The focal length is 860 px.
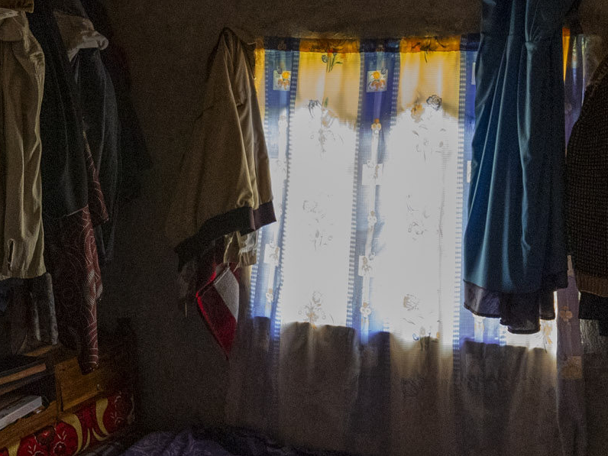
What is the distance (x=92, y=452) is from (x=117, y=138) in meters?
1.05

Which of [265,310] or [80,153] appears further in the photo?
[265,310]

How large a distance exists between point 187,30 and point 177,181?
0.59 metres

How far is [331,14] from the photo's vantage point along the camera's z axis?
9.39 ft

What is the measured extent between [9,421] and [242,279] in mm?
922

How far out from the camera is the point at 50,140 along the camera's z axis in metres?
2.48

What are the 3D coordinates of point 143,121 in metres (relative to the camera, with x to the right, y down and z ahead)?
(-0.61, -0.40, 3.18)

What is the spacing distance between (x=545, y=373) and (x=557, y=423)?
0.49ft

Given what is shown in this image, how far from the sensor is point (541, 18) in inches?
96.4

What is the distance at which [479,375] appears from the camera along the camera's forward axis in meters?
2.73

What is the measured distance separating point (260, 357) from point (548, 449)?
3.19 ft

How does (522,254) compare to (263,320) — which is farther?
(263,320)

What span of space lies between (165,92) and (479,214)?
1248 millimetres

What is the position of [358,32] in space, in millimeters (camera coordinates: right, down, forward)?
(172, -646, 2830)

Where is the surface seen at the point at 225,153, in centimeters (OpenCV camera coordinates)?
(-26, -25, 280)

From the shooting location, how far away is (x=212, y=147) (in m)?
2.82

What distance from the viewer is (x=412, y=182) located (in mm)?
2736

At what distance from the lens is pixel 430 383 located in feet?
9.17

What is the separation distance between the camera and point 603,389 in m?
2.64

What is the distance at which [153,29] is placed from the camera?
3.11 metres
